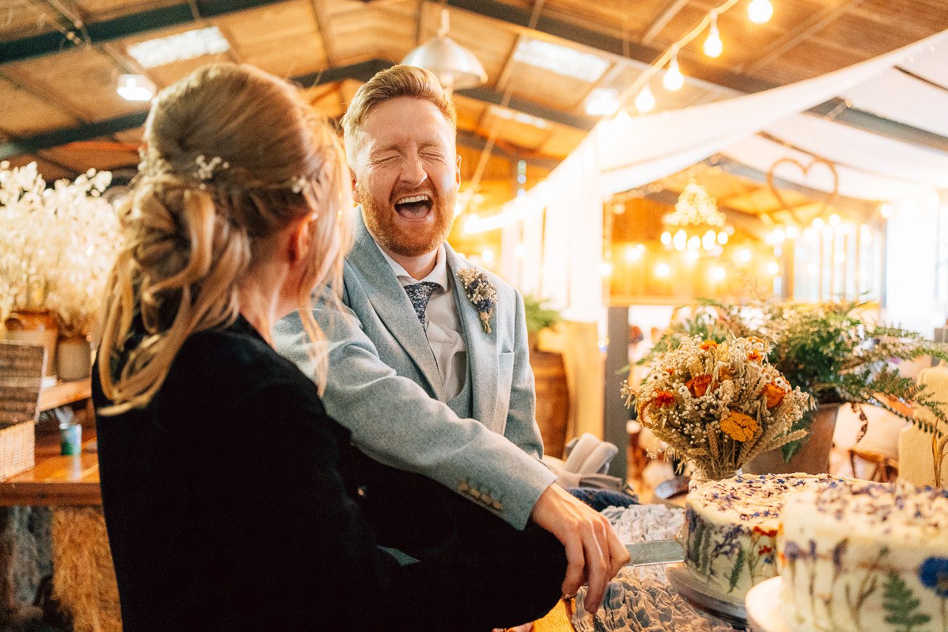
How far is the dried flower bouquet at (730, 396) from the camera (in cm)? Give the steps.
Endpoints: (683, 338), (779, 447)
True span ≈ 27.5 cm
Apparent span = √((779 - 683)² + (447 - 338)²) = 145 px
Focal length ≈ 640 px
Depth = focal length · true span / apparent span = 640 · 27.5 / 145 = 121.4 cm
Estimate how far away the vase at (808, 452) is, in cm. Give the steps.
Endpoints: (748, 473), (837, 403)
True span ≈ 27.5 cm
Apparent span = √((837 - 748)² + (473 - 403)²) = 113 px
Depth = focal length · true span / apparent span = 640 · 27.5 / 113 = 155.8 cm
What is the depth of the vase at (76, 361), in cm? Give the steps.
Endpoints: (74, 335), (74, 380)
True span ≈ 18.2 cm
Apparent span = 380 - 335 = 45 px
Depth = focal length · true span / apparent span = 640 · 18.2 / 45 = 258.8 cm
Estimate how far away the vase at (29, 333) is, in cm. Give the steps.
Endpoints: (44, 309), (44, 375)
True span ≈ 25.1 cm
Apparent span = 375 - 309 = 66 px
Depth = focal length · true span / apparent span = 640 · 25.1 / 66 = 243.4 cm
